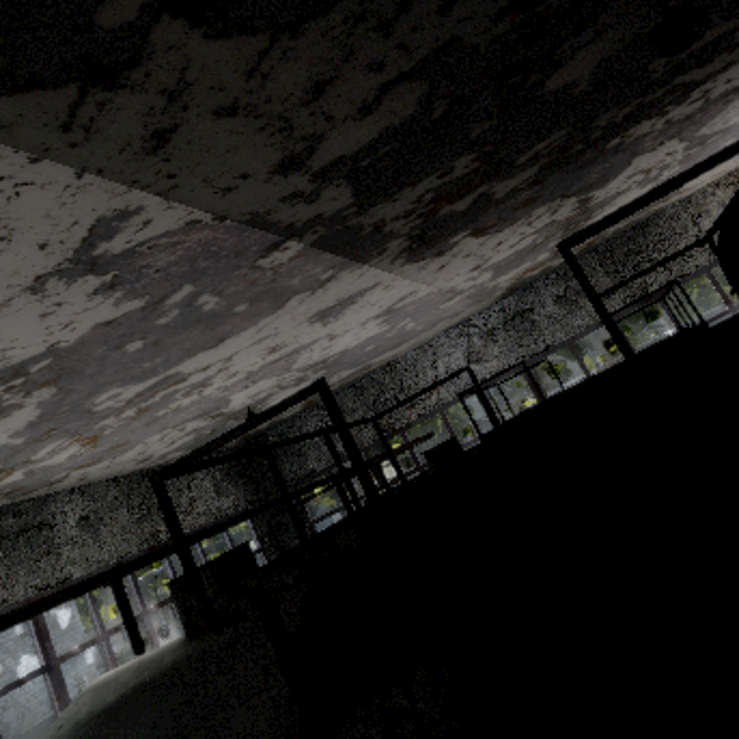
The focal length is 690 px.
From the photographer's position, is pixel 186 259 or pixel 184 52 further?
pixel 186 259

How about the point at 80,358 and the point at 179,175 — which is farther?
the point at 80,358

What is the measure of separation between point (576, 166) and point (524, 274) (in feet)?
23.2

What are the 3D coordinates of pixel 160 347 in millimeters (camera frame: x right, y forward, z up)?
(-2789, 9192, 343)

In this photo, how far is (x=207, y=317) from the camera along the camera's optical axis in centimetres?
893

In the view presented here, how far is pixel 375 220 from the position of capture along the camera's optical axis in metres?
8.39

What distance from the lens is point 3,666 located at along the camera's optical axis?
1520 inches

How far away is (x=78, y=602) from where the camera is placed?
2789 inches

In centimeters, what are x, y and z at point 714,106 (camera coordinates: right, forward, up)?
(558, 1071, 429)

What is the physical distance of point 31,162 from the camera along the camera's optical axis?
169 inches

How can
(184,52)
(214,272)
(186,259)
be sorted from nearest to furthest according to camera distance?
1. (184,52)
2. (186,259)
3. (214,272)

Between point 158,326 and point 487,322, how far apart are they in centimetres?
1268

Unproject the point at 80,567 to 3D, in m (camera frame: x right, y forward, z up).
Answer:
(-5.98, 14.94, -3.95)

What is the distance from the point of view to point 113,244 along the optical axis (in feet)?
19.2

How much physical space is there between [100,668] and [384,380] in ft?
186

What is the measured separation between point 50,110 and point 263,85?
144 centimetres

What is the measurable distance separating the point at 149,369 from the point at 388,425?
1149cm

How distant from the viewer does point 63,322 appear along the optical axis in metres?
6.95

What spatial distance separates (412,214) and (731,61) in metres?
4.90

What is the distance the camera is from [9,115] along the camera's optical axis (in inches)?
150

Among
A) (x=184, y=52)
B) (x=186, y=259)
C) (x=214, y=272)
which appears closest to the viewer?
(x=184, y=52)

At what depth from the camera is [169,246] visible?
252 inches
